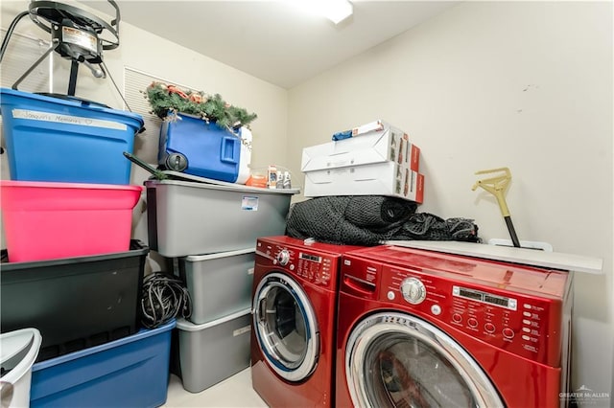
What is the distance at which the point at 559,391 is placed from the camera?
60 cm

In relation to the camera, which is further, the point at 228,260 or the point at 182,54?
the point at 182,54

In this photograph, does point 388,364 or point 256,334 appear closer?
point 388,364

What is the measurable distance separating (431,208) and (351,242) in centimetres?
67

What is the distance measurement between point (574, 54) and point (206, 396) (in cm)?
258

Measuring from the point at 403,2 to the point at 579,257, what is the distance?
161cm

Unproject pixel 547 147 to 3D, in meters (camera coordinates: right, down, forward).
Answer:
(1.18, -0.28, 1.25)

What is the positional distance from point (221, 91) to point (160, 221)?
1353 mm

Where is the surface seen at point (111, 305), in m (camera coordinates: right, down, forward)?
(-0.93, 0.48, 1.20)

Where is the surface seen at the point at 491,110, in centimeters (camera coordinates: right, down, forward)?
(103, -52, 141)

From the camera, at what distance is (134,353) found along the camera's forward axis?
128 centimetres

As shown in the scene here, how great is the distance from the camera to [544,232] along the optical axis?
1245 millimetres

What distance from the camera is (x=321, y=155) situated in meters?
1.70

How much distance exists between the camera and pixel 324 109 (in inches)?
91.6

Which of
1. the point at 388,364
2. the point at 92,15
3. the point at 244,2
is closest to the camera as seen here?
the point at 388,364

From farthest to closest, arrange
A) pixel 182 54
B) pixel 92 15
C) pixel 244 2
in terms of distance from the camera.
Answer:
pixel 182 54 > pixel 244 2 > pixel 92 15

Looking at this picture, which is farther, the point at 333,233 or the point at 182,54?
the point at 182,54

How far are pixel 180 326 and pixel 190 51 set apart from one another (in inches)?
80.4

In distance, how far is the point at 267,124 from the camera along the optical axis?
8.36ft

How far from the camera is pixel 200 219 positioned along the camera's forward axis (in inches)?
57.4

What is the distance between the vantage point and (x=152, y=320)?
1326mm

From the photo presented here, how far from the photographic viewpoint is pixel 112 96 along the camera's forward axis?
1.69m

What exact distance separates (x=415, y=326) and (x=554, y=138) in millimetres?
1202
